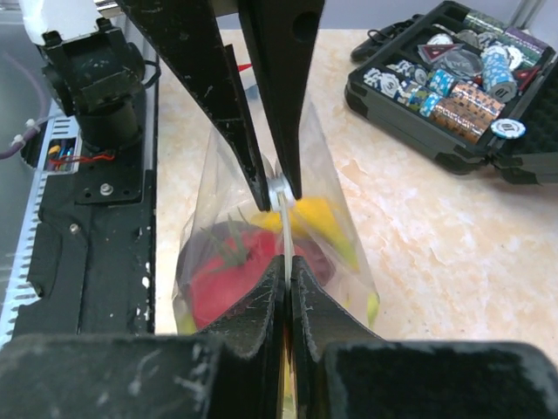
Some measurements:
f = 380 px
<question>depth of the surface at x=41, y=202
Tell me briefly.</question>
<answer>Estimated at 42.2 cm.</answer>
<question>How far off is the surface at x=94, y=54 from whoever took this picture? Tell me briefly.</question>
<answer>Depth: 35.7 cm.</answer>
<question>Of the surface at x=275, y=38 and the surface at x=488, y=311, which lies nearer to the camera? Answer in a sentence.</question>
<answer>The surface at x=275, y=38 is the nearer one.</answer>
<question>how far away is the surface at x=67, y=80 from the camera in this shot
Tell me briefly.</question>
<answer>Close to 35.3 cm.</answer>
